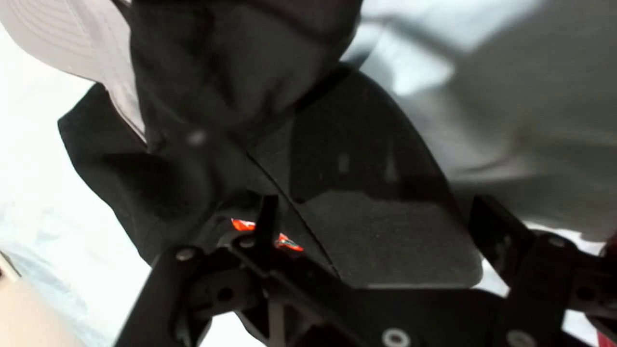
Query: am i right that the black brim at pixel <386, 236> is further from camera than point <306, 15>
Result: Yes.
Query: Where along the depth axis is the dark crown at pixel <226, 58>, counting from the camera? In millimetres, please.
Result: About 144 mm.
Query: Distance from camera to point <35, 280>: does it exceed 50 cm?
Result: Yes.
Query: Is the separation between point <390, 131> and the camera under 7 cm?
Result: No.
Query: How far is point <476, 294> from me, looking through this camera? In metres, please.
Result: About 0.095 m.
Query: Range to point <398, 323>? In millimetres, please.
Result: About 74 mm.
